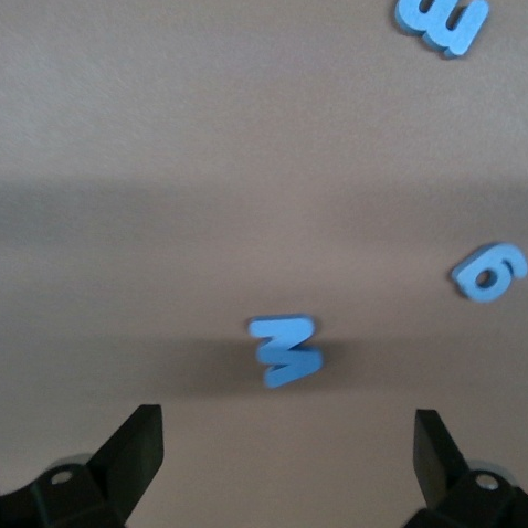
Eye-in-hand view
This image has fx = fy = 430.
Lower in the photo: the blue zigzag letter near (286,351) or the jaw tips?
In the photo, the jaw tips appear lower than the blue zigzag letter near (286,351).
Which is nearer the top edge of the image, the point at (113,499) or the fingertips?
The fingertips are nearer the top of the image than the point at (113,499).
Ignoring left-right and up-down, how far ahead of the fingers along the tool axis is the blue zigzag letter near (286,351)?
2.3 inches more.
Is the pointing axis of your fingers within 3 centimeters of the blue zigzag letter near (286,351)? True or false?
true
